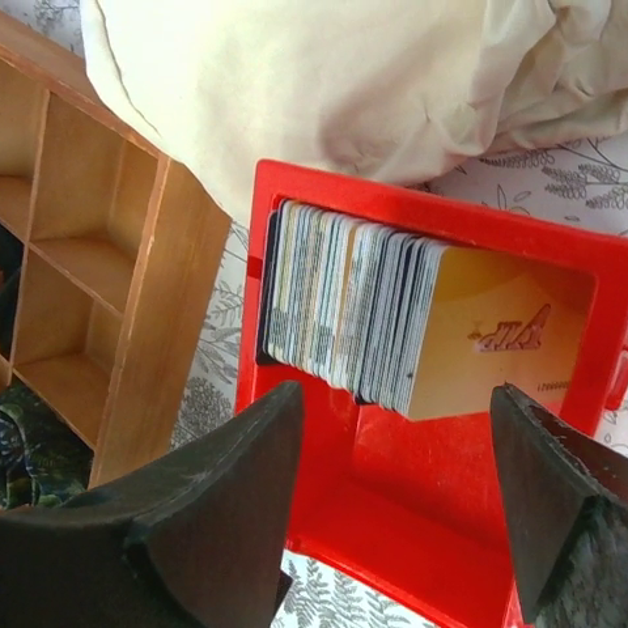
The side-to-side move that centers the gripper on the beige cloth at (368, 88) is 1.0 cm to the left.
